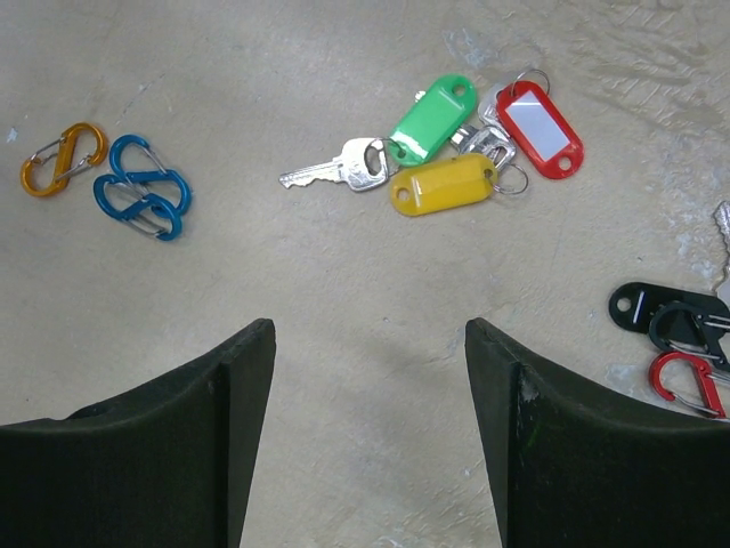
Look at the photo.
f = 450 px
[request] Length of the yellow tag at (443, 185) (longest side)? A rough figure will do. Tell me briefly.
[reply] 5 centimetres end to end.
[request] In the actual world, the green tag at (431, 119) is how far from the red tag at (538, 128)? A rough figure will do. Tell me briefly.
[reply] About 5 centimetres, straight-line.
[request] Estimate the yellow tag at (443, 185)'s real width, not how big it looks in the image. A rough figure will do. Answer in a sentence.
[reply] My estimate is 2 centimetres.
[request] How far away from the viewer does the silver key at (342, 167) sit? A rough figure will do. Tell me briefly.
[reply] Depth: 21 centimetres.
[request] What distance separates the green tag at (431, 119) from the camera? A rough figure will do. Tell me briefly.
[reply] Roughly 20 centimetres.
